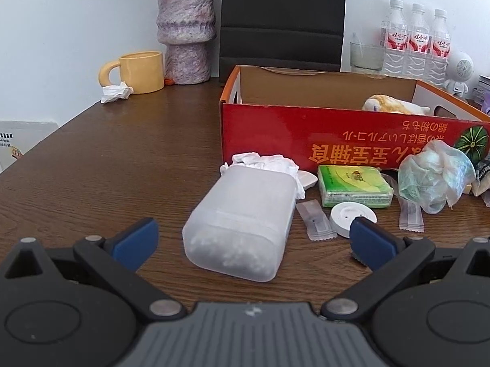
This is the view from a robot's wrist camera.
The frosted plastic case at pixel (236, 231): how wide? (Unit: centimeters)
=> Around 6.4 centimeters
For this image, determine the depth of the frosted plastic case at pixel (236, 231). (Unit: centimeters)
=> Around 17.9 centimeters
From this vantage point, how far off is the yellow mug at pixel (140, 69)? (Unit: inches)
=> Around 22.4 inches
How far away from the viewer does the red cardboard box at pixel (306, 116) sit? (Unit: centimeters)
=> Around 27.8 centimeters
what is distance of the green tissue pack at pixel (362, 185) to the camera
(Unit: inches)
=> Around 10.3 inches
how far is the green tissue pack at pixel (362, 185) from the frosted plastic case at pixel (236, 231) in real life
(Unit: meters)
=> Around 0.139 meters
